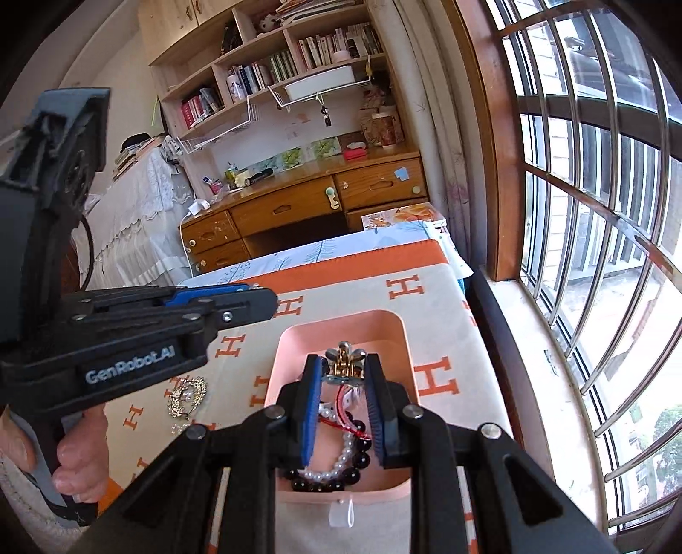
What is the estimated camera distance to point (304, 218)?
3.423 feet

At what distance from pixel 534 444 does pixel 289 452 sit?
682mm

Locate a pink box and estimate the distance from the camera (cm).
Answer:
[284,362], 25.6 cm

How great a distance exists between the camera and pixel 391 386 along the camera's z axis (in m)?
0.095

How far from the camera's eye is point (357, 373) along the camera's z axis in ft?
0.390

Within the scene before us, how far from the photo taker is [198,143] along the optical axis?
3.806 feet

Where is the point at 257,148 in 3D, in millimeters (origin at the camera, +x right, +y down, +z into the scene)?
(-506, -878, 1337)

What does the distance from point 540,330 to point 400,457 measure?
76.4cm

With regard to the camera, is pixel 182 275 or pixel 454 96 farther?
pixel 182 275

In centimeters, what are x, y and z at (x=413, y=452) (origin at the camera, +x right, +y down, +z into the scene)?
(2.1, 4.6, 6.4)

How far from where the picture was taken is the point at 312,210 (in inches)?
40.03

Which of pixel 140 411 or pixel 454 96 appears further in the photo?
pixel 454 96

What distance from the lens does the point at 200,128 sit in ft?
3.470

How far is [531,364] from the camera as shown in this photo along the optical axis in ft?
1.719

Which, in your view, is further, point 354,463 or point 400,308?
point 400,308

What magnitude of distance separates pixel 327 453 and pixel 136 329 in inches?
7.58

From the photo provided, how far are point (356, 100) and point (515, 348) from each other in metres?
1.355

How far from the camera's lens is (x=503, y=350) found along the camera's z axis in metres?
0.693
